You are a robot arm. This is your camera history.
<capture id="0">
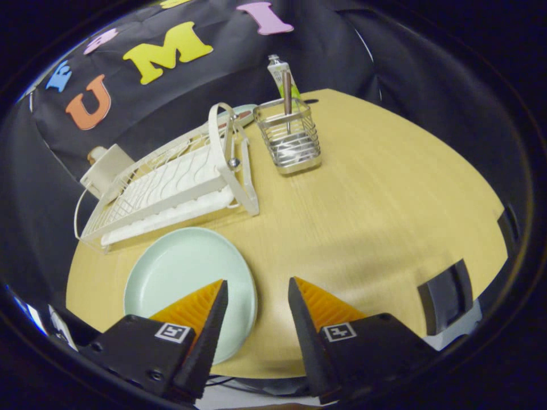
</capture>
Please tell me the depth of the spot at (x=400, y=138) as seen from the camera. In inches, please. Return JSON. {"result_in": 9.9}
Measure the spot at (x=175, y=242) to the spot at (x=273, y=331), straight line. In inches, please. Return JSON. {"result_in": 7.2}
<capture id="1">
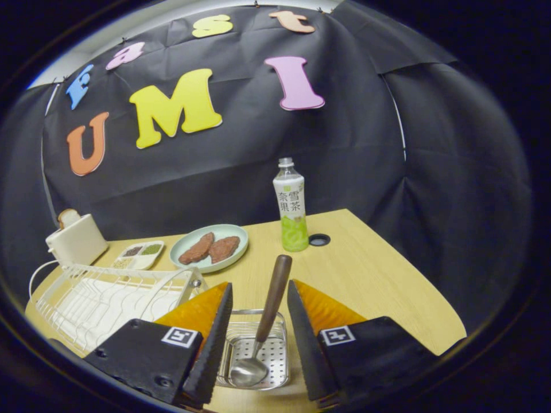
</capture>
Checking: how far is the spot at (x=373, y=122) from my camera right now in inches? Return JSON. {"result_in": 22.8}
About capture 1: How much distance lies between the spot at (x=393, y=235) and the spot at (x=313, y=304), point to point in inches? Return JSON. {"result_in": 33.9}
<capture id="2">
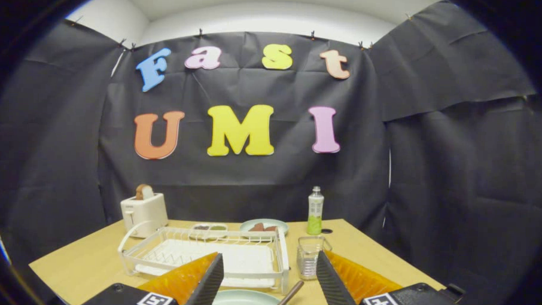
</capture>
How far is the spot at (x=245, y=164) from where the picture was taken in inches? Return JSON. {"result_in": 38.8}
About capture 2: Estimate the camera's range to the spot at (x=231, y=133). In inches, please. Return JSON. {"result_in": 39.3}
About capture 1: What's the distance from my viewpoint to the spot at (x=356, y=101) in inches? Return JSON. {"result_in": 21.6}
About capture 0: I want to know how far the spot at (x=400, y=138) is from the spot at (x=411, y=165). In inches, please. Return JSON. {"result_in": 3.6}
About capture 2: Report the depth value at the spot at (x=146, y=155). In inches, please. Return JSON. {"result_in": 36.0}
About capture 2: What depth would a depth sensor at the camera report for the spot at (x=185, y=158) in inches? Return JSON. {"result_in": 37.6}
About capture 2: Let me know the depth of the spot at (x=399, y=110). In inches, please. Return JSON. {"result_in": 35.9}
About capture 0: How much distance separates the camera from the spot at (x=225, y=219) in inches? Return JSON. {"result_in": 9.5}
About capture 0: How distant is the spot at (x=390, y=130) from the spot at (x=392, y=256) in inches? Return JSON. {"result_in": 11.6}
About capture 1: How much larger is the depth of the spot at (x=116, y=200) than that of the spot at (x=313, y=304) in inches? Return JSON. {"result_in": 17.7}
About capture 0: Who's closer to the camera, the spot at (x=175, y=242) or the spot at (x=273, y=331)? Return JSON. {"result": "spot at (x=273, y=331)"}
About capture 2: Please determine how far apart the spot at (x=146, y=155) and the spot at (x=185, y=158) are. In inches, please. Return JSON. {"result_in": 9.6}
